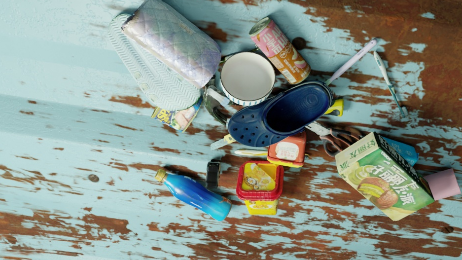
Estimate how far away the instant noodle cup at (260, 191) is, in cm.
116.4
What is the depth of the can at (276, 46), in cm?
95.1
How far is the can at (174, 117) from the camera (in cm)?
105.8
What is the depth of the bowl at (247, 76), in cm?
97.5
